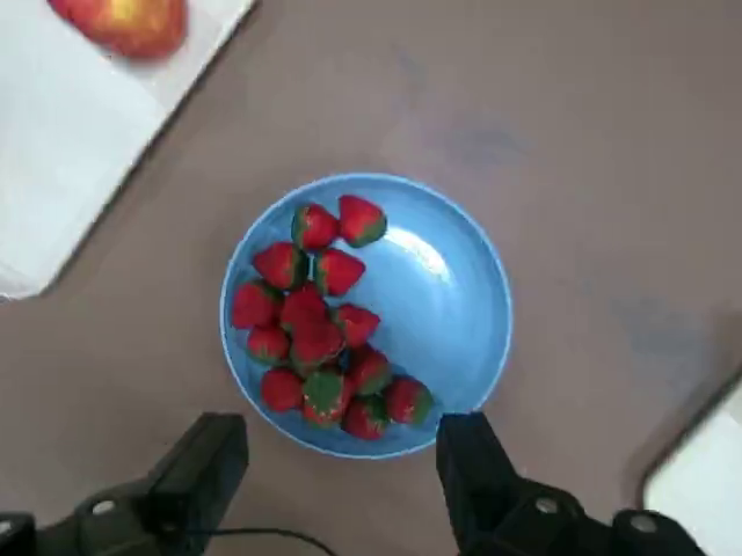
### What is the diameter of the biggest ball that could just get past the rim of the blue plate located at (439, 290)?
19cm.

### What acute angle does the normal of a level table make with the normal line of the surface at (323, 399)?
32°.

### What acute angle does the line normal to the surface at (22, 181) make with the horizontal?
90°.

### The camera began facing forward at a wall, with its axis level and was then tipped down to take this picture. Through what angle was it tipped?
82°.

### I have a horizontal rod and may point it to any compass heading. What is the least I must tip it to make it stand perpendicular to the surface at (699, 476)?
90°.

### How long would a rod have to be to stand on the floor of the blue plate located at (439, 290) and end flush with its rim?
2cm.

